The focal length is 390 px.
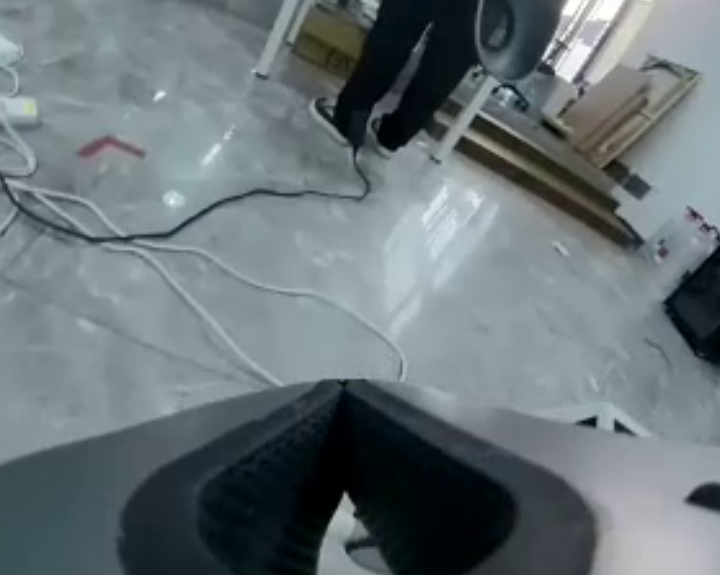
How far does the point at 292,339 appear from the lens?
2.191ft

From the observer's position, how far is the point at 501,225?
62.18 inches

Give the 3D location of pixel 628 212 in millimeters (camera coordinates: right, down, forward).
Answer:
(2281, -533, 2932)

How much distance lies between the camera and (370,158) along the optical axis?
4.505 ft

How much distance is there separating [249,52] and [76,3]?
2.712ft

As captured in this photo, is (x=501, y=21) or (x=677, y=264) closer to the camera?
(x=501, y=21)

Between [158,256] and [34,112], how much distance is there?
45.2 cm

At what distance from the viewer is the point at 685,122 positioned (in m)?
2.48

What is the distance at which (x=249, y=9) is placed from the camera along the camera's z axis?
6.595ft

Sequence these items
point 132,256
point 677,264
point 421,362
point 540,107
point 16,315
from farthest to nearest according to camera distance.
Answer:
point 540,107, point 677,264, point 421,362, point 132,256, point 16,315

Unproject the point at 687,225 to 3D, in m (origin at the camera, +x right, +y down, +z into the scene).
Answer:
(2.006, -0.274, 2.002)

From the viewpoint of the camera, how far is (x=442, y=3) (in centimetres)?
98.6

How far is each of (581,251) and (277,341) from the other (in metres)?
1.85

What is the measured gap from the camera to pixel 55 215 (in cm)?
54.5

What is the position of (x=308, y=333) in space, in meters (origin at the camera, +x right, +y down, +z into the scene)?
(-0.090, 0.083, 0.694)

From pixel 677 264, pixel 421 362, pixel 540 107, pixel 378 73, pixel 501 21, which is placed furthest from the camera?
pixel 540 107

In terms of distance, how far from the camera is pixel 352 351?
28.38 inches

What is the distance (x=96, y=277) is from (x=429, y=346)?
0.64m

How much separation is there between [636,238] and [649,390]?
212.7 centimetres

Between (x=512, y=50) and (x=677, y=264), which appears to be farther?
(x=677, y=264)

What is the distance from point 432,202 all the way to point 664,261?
5.575 ft

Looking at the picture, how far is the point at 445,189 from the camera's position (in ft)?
5.04

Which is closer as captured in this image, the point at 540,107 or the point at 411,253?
the point at 411,253
